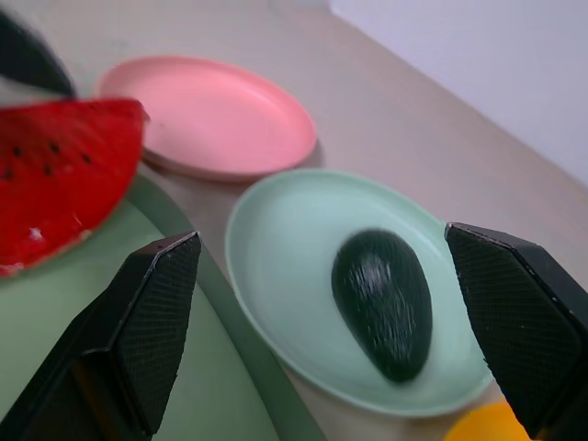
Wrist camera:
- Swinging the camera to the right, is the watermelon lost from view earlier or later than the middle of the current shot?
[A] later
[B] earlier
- [B]
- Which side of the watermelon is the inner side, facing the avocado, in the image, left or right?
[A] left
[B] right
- [B]
